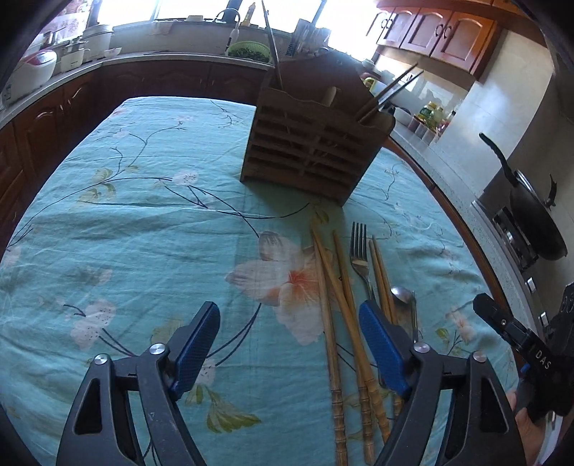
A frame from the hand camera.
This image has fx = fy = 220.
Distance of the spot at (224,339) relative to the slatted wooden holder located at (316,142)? approx. 21.0 cm
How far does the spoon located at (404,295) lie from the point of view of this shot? approx. 23.0 cm
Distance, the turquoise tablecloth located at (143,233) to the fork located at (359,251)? approx. 23.3 cm
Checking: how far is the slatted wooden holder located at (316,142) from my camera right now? approx. 22.9 cm
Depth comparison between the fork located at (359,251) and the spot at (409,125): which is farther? the spot at (409,125)
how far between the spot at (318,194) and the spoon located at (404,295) approx. 17.1 cm
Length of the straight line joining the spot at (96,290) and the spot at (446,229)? approx. 55.0 cm
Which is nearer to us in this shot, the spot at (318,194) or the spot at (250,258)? the spot at (250,258)
